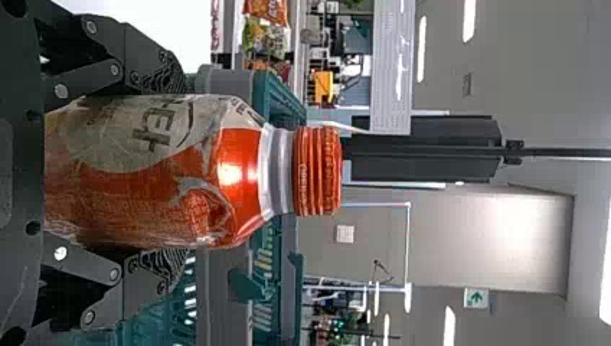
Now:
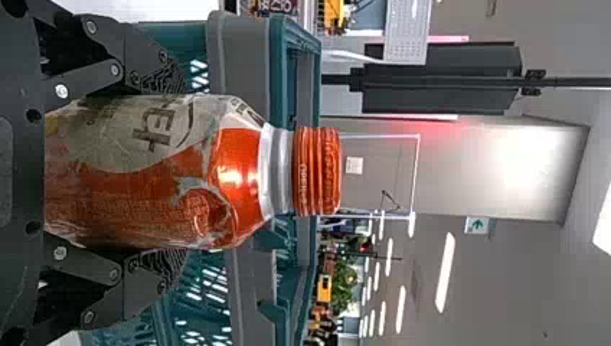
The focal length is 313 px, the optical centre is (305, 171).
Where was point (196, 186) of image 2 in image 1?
moved
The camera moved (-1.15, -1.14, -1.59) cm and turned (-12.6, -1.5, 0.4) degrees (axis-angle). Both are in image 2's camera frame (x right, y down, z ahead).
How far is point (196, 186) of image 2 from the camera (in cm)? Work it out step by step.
Same point in image 1: it moved, so can't triangulate
Estimated depth: about 11.9 cm
